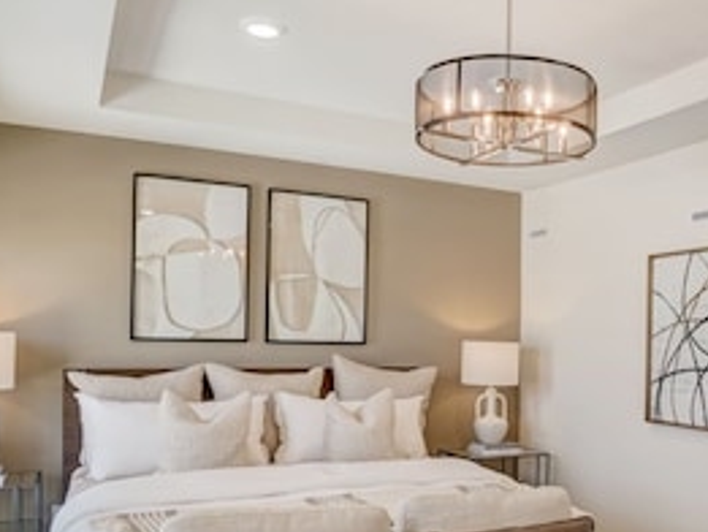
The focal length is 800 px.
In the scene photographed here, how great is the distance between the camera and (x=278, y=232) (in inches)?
204

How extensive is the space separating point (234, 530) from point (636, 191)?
3209 millimetres

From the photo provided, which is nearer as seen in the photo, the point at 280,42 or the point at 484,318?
the point at 280,42

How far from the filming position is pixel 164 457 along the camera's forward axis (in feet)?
13.6

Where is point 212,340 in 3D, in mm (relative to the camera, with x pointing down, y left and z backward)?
(462, 782, -5027)

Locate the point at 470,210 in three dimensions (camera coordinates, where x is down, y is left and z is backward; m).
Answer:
(-0.39, -0.85, -5.66)

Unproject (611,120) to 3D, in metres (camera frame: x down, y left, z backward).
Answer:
(-0.76, -1.35, -4.06)

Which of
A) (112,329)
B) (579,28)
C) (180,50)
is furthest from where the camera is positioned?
(112,329)

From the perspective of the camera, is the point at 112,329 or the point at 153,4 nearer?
the point at 153,4

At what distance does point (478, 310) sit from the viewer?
5624mm

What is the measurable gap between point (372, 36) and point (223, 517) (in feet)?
6.98

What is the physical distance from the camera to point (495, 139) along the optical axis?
105 inches

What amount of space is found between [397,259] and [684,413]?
222cm

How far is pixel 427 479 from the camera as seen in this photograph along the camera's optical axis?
12.6 feet

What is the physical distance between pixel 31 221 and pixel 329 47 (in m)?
2.04

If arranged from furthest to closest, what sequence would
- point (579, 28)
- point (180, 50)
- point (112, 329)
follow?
point (112, 329) > point (180, 50) > point (579, 28)

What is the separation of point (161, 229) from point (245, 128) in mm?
825

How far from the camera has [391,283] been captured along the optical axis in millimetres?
5426

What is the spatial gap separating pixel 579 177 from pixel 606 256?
0.62 metres

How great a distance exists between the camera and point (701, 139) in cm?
404

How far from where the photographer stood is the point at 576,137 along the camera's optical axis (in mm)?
2716

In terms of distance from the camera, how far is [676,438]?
4.08 metres

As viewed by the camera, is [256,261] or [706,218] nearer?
[706,218]
